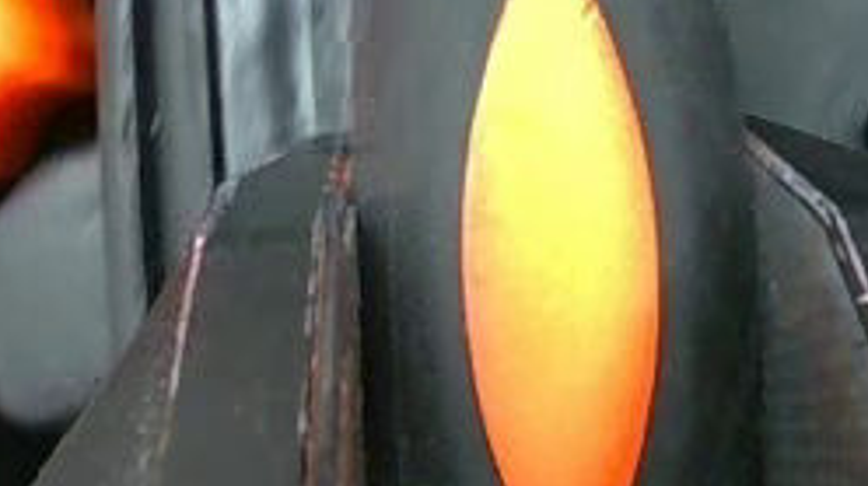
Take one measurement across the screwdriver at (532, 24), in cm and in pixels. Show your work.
True span ≈ 2.1 cm
Edge pixels: (359, 31), (719, 17)
Span in pixels = √((719 − 359)² + (31 − 17)²) = 360 px
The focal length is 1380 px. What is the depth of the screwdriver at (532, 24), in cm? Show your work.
Depth = focal length × true span / span in pixels = 1380 × 2.1 / 360 = 8.1 cm
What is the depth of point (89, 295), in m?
0.115
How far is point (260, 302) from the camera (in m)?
0.069
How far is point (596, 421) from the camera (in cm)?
7.3
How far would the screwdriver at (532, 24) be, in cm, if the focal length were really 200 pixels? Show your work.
Depth = focal length × true span / span in pixels = 200 × 2.1 / 360 = 1.2 cm
